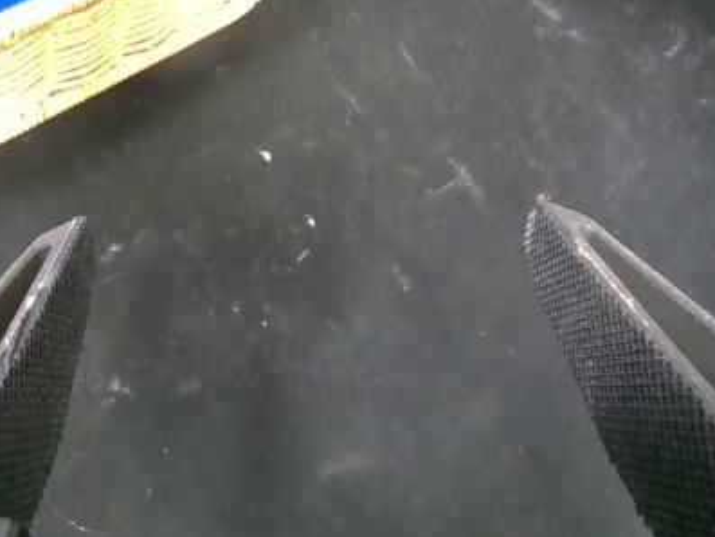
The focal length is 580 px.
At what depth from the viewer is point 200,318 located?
0.23 meters

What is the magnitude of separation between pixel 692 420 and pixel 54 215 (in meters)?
0.22

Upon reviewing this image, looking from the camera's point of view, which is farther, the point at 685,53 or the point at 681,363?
the point at 685,53

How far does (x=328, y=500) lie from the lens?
0.23m

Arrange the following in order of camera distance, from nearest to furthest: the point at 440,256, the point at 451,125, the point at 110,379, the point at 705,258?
the point at 110,379, the point at 440,256, the point at 451,125, the point at 705,258

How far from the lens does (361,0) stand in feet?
0.99

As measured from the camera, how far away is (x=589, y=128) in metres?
0.33

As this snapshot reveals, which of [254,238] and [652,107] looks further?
[652,107]

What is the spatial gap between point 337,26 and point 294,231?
11.4 centimetres

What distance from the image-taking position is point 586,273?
103 mm

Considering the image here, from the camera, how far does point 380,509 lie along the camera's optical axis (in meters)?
0.24

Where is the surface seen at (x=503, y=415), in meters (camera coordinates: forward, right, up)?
(0.264, 0.061, -0.063)

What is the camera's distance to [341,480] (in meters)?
0.23

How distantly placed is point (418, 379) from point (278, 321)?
65 mm

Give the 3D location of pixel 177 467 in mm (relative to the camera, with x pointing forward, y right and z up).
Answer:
(216, -69, -76)

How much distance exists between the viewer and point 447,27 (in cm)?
31.5

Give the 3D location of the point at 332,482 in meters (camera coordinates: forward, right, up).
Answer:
(0.233, -0.011, -0.084)

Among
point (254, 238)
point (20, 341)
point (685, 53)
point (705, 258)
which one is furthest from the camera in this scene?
point (685, 53)

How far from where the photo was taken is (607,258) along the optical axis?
10.6 centimetres

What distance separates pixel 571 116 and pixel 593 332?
0.821ft

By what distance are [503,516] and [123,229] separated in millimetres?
195

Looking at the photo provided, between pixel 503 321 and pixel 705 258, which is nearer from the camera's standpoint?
pixel 503 321

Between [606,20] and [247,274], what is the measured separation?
10.34 inches
